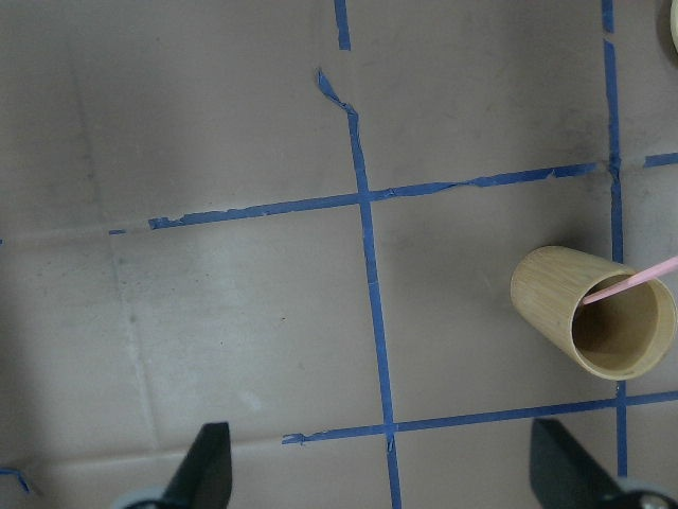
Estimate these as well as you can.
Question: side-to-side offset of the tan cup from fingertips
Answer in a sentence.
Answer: It's 8.5 inches to the right.

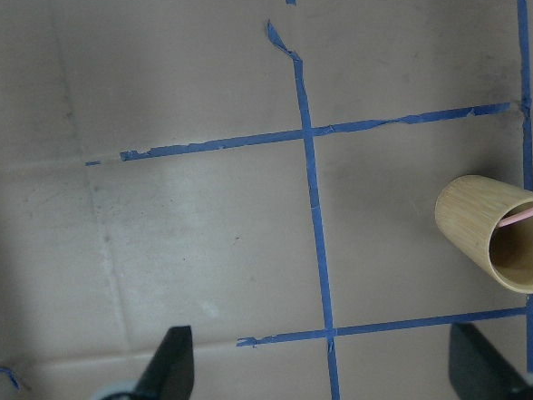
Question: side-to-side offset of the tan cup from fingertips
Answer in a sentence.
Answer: It's 8.5 inches to the right.

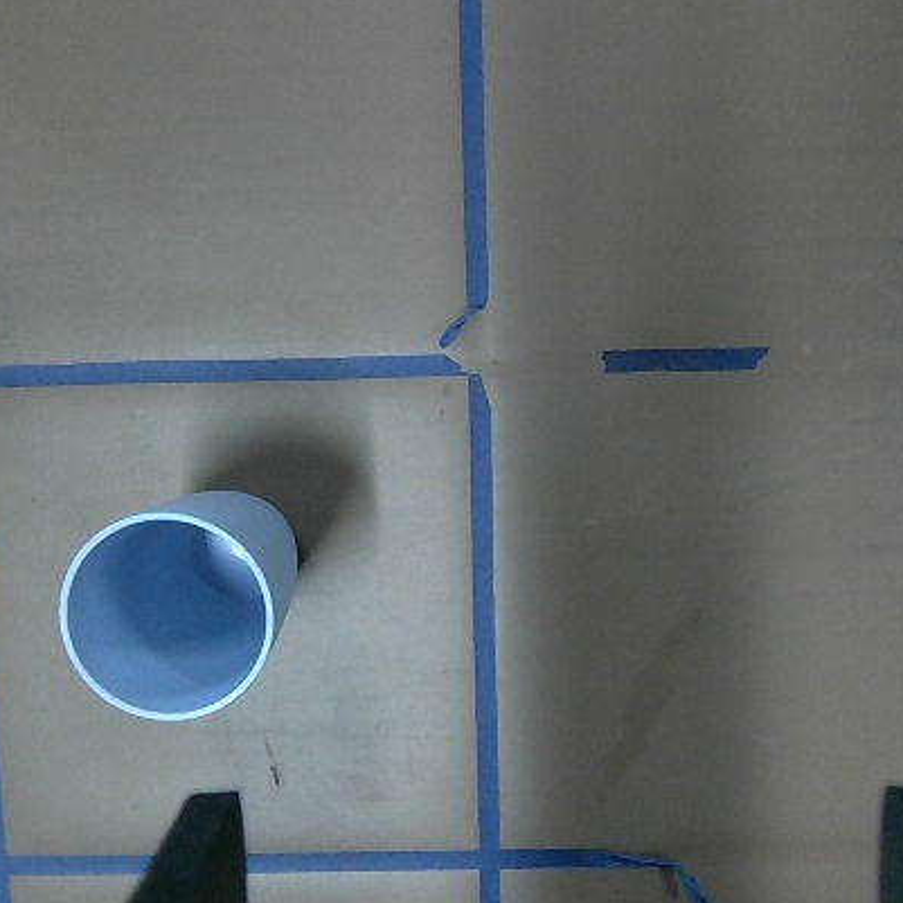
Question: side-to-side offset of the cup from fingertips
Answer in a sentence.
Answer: It's 6.0 inches to the left.

